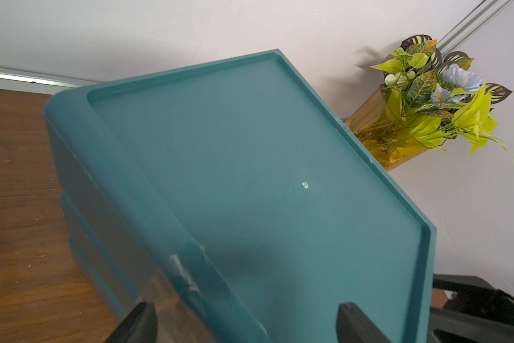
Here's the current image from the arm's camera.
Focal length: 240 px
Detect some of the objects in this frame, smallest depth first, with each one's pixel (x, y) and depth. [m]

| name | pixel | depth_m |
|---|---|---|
| artificial flower bouquet | [427, 98] | 0.463 |
| amber vase | [388, 141] | 0.533 |

